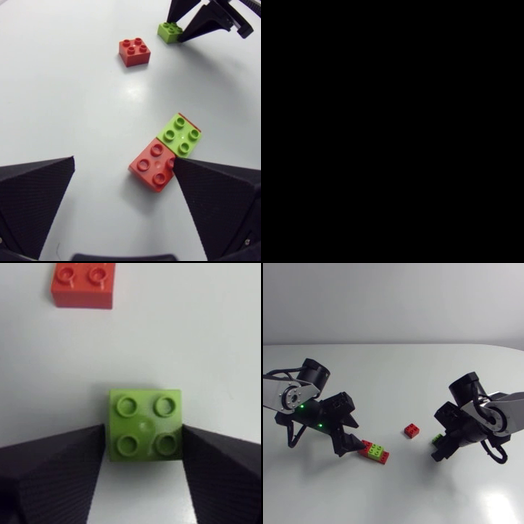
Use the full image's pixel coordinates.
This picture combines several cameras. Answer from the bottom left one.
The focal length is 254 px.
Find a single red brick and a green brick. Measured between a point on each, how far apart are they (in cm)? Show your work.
Single red brick: pixel (85, 272), depth ≈ 11.8 cm
Green brick: pixel (145, 424), depth ≈ 9.9 cm
Difference in the image plane ≈ 7.6 cm
Depth difference = 11.8 − 9.9 = 1.9 cm
Total distance = √(difference in the image plane² + depth difference²) = √(7.6² + 1.9²) = 7.8 cm
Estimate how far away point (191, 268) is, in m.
0.149
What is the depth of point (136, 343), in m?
0.132
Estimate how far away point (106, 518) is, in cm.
10.8
